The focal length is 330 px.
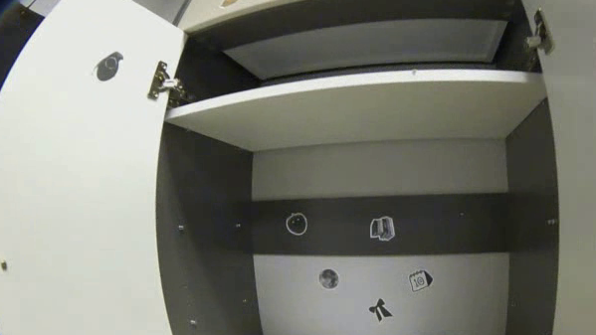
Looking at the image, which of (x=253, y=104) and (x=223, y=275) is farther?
(x=223, y=275)

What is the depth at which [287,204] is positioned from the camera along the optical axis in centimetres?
65.0

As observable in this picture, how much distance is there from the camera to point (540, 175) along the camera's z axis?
30.2cm

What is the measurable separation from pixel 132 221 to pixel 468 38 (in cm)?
57.6

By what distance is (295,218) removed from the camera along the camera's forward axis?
2.090 feet

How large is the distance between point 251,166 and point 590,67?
0.622m

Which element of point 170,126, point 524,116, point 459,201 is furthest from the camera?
point 459,201

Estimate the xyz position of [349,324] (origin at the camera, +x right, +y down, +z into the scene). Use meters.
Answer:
(0.085, 0.348, 0.550)

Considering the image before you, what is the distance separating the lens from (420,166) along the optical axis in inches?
22.17

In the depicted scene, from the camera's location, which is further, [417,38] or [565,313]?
[417,38]

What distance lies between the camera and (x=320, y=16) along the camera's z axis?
0.421m

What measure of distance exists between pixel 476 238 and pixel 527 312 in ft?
0.647

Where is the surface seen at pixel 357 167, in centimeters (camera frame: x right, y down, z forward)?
(11.5, 0.0, 61.1)

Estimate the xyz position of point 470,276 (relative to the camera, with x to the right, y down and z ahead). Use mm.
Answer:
(305, 223, 480)

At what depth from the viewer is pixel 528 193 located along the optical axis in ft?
1.154

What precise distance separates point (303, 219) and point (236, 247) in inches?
5.87

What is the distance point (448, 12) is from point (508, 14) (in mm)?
88

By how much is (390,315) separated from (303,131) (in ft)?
1.362

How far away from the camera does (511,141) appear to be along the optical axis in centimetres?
44.6

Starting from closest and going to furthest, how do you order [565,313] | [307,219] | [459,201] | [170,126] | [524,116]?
1. [565,313]
2. [524,116]
3. [170,126]
4. [459,201]
5. [307,219]

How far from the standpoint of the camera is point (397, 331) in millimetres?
510

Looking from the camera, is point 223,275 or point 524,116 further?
point 223,275

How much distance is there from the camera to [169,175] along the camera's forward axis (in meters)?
0.442
